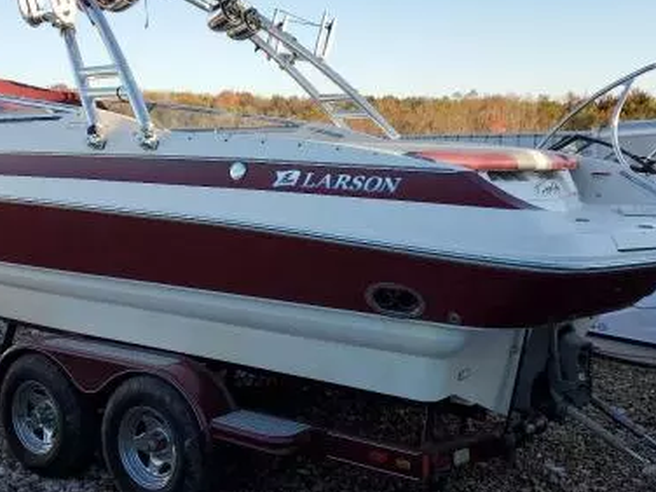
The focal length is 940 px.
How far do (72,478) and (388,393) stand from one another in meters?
1.79

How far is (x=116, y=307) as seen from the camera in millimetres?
4584

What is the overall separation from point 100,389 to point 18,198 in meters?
1.14

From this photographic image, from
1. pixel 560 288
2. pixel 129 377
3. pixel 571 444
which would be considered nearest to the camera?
pixel 560 288

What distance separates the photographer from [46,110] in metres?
5.18

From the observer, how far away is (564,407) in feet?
13.4

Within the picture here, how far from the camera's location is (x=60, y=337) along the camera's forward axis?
4.82 m

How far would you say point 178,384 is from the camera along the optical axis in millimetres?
4113

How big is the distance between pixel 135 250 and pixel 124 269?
0.45 ft

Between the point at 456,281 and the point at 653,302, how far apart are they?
13.0 feet

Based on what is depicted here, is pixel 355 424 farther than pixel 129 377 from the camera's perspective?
Yes

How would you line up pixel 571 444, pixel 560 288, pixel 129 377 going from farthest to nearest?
1. pixel 571 444
2. pixel 129 377
3. pixel 560 288

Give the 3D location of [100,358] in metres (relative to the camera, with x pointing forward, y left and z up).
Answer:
(4.41, 1.08, -0.53)

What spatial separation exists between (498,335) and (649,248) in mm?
674

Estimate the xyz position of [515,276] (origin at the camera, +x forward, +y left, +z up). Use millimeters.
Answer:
(3452, -679, -110)

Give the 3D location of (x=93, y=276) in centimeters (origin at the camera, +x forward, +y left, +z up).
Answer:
(460, 116, -15)

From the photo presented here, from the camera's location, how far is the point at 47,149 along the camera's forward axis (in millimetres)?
4770

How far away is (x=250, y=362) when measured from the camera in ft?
13.7

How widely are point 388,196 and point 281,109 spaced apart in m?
2.15

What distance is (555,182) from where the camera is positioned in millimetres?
4371

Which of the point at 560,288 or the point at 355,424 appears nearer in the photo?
the point at 560,288

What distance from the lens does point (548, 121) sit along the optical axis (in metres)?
22.5

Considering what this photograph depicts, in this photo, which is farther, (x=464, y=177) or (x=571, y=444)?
(x=571, y=444)
